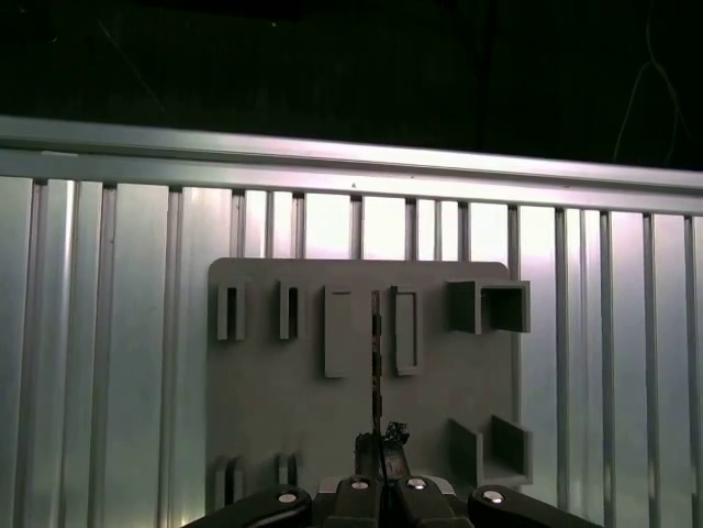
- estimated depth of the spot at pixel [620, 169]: 33.8 centimetres
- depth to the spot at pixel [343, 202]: 29.6 centimetres
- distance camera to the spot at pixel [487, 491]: 11.0 centimetres
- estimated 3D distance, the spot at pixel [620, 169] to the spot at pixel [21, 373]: 43.7 centimetres
